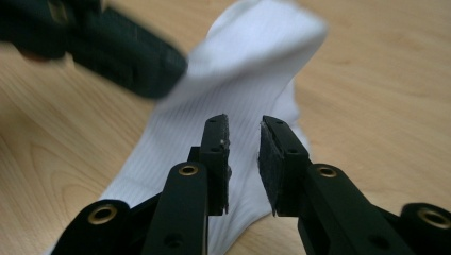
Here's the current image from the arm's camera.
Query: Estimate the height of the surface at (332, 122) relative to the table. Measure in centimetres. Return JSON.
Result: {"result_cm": 0.0}
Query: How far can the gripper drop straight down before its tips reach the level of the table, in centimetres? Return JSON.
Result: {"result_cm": 4.3}
